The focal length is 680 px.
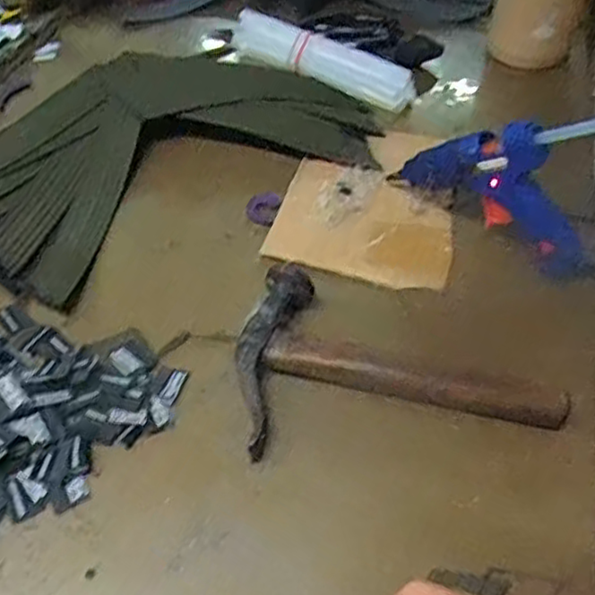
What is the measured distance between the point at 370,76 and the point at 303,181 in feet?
0.45

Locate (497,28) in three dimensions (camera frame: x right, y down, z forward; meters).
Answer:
(0.213, -0.287, 0.725)

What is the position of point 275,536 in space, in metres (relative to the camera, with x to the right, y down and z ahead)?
(-0.012, 0.123, 0.357)

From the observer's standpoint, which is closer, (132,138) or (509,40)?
(132,138)

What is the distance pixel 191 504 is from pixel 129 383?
0.270 ft

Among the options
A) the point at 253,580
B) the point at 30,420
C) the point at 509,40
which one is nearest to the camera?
the point at 253,580

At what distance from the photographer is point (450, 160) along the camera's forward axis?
453mm

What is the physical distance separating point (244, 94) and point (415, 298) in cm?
22.1

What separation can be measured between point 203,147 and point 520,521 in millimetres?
359

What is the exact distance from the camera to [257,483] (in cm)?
37.3

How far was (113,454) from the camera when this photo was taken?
0.38 metres

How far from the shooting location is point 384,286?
0.47 metres

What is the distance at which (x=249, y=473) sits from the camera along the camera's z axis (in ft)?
1.23

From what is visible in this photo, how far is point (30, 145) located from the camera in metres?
0.51

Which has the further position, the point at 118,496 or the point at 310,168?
the point at 310,168

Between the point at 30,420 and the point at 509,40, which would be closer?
the point at 30,420

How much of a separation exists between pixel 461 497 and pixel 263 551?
0.11 m

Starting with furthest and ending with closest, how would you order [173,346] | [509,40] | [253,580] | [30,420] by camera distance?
[509,40], [173,346], [30,420], [253,580]

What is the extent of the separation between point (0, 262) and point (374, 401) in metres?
0.26

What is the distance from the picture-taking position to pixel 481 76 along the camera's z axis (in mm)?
667

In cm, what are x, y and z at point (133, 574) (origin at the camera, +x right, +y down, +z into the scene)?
(-8.1, 13.7, 33.8)

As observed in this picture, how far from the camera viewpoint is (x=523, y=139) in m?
0.42

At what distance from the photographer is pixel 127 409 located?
1.276 ft
